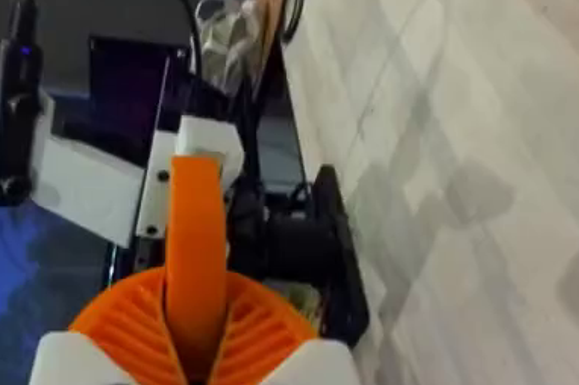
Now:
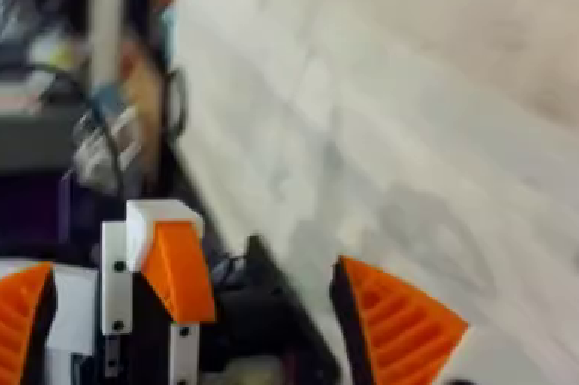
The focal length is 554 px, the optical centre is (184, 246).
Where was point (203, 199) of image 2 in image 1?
[294, 114]
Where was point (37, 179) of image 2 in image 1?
[146, 53]
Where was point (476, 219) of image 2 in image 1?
[536, 216]
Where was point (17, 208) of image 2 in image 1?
[120, 81]
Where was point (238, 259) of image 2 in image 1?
[307, 186]
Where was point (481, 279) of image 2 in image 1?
[519, 279]
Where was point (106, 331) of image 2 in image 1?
[140, 232]
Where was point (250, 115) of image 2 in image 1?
[357, 39]
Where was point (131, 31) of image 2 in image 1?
out of view
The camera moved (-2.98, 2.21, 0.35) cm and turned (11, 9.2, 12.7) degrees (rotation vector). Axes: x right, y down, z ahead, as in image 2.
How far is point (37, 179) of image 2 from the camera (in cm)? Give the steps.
Same point in image 1: (146, 53)
Lens distortion: small
Corrected for the turn = (146, 53) rotated by (-11, -9.2, -12.7) degrees = (29, 184)
Shift in x = 29 - 37 = -8 px, too small to triangulate
Estimated depth: about 183.7 cm
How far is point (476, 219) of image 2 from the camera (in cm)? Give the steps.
Same point in image 1: (536, 216)
Lens distortion: small
Corrected for the turn = (536, 216) rotated by (-11, -9.2, -12.7) degrees = (419, 259)
Shift in x = 419 - 476 = -57 px
Pixels from centre = 419 - 184 = 235 px
Depth = (focal length * move right - pixels from centre * move ahead) / shift = (554 * (-2.98) - 235 * 0.35) / (-57) = (-1650.92 - 82.25) / (-57) = -1733.17 / (-57) = 30.4 cm
